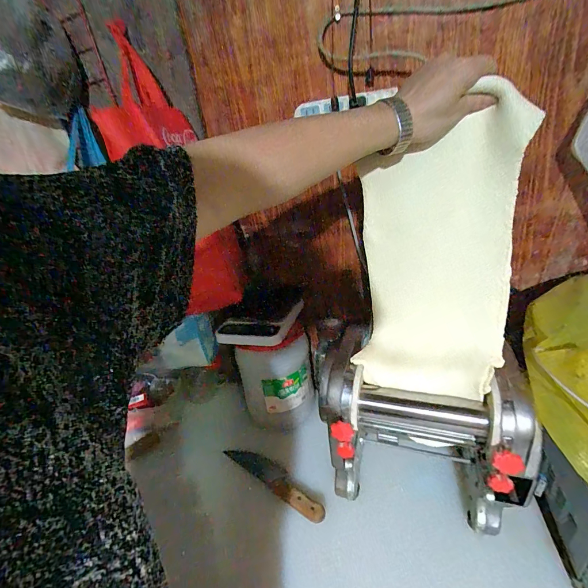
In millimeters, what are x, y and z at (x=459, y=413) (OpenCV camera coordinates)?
(240, 173, 471)

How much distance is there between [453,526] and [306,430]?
33.3 cm

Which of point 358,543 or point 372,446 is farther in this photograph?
point 372,446

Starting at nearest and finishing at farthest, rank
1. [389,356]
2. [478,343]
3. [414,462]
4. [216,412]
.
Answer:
[478,343]
[389,356]
[414,462]
[216,412]

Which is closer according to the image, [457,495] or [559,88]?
[559,88]

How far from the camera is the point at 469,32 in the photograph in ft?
1.629

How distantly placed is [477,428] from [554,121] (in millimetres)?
531

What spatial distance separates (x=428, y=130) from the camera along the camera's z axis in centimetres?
35.7

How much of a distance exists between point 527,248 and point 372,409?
1.402 feet

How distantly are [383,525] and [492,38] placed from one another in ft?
2.792

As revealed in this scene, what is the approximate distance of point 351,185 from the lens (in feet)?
1.996

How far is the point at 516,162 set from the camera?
0.383 m

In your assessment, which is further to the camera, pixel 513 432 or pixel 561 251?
pixel 561 251

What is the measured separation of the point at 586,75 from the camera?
1.665ft

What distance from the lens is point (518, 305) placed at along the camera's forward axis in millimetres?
674

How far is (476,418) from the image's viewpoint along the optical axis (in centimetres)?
45.8

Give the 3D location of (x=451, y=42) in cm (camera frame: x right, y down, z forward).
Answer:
(24.7, -39.3, 50.9)

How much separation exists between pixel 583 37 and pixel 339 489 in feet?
2.723

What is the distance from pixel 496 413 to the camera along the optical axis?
0.430 metres

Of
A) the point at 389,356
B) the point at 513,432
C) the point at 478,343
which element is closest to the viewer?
the point at 513,432

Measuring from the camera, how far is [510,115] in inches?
13.97

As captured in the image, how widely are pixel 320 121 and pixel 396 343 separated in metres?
0.349

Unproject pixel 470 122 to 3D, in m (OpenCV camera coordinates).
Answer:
(0.201, -0.195, 0.369)
